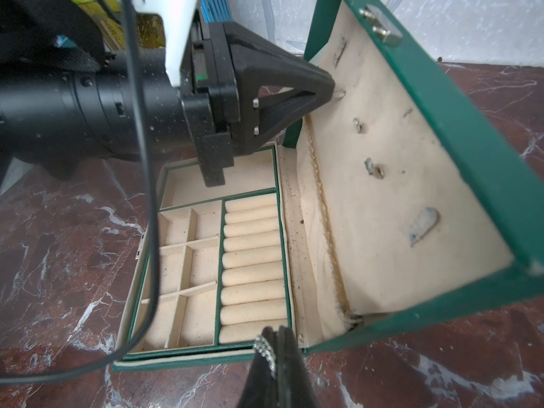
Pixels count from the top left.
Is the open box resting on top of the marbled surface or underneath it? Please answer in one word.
Top
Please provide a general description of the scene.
An open box with a cream interior rests on a reddish-brown marbled surface, its lid raised toward the right. The interior contains several compartments and a row of padded rolls. A black robotic arm with a gripper extends from the left near the raised lid, and the tips of another dark gripper are visible at the bottom edge.
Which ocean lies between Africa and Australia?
The Indian Ocean lies between Africa and Australia.
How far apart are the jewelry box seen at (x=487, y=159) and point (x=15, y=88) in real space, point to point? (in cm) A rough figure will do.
21 centimeters
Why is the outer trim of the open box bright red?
The outer trim of the open box is green, not red.
